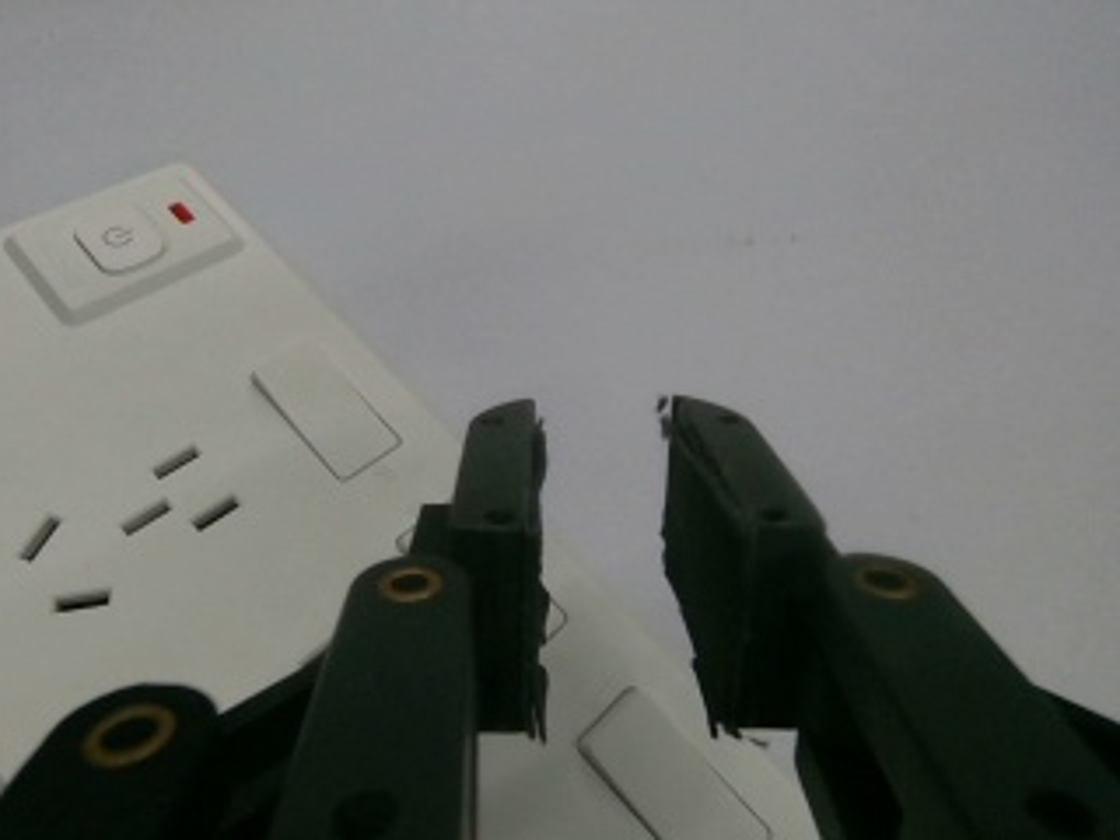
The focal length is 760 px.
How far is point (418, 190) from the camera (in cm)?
21.6
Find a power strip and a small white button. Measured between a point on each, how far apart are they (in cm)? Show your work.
Power strip: pixel (131, 453), depth ≈ 13.1 cm
Small white button: pixel (120, 239), depth ≈ 15.3 cm
Difference in the image plane ≈ 4.5 cm
Depth difference = 15.3 − 13.1 = 2.2 cm
Straight-line distance = √(difference in the image plane² + depth difference²) = √(4.5² + 2.2²) = 5.0 cm
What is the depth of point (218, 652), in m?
0.12
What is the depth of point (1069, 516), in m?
0.19
